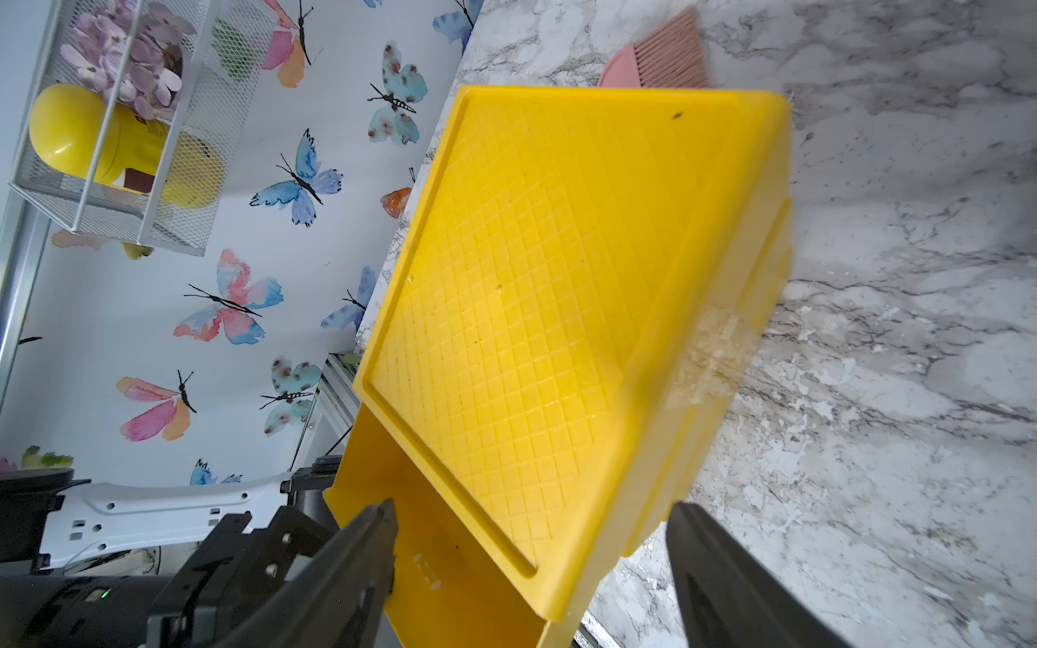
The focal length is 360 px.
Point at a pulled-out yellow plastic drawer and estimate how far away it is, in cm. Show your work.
Location: (596, 262)
Endpoints: (488, 558), (656, 90)
Apparent span = sqrt((656 - 488)^2 + (558 - 90)^2) = 497 px
Actual span ≈ 20.3 cm
Distance = focal length * actual span / apparent span = 360 * 20.3 / 497 = 14.7 cm
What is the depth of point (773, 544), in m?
0.28
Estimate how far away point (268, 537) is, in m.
0.19
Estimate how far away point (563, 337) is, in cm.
16.4
